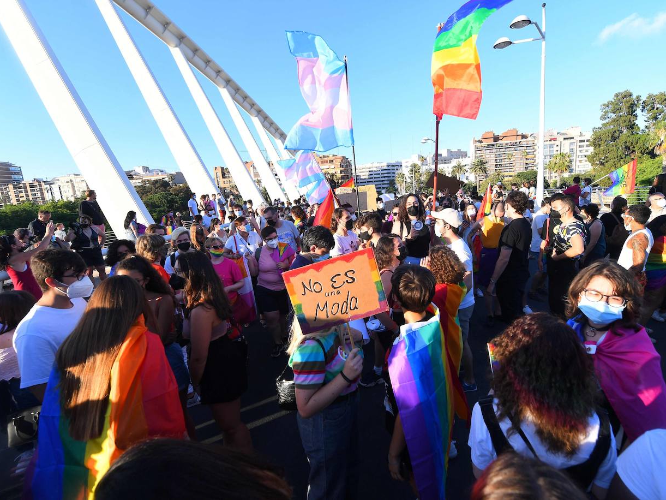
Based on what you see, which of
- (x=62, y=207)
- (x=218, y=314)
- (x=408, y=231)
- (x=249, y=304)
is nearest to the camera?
(x=218, y=314)

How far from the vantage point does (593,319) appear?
6.27 feet

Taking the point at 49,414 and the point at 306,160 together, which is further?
the point at 306,160

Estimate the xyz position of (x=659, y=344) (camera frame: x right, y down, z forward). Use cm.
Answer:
(414, 120, 391)

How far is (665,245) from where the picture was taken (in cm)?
377

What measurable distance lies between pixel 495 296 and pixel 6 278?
775cm

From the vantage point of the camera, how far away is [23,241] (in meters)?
5.23

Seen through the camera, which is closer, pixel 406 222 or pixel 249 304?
pixel 249 304

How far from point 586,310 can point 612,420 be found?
609 millimetres

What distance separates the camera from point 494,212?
17.2ft

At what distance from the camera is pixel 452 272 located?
2.73 meters

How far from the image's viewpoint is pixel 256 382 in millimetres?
3957

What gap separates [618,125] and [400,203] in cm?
5438

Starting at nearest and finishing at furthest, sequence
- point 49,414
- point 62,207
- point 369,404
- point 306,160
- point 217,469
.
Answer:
point 217,469, point 49,414, point 369,404, point 306,160, point 62,207

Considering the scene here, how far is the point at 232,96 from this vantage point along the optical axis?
32863 millimetres

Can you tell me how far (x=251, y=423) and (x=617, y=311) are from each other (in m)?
3.19

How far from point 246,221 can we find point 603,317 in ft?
18.5

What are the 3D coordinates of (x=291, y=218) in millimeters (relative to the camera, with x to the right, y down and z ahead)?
(-1616, -1265, 12793)

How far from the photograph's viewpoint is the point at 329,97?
19.3ft

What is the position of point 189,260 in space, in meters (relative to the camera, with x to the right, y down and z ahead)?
(-1.09, 0.08, 2.49)

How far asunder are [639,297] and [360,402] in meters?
2.56

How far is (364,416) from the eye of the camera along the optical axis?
318 centimetres

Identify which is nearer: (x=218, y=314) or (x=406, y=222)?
(x=218, y=314)
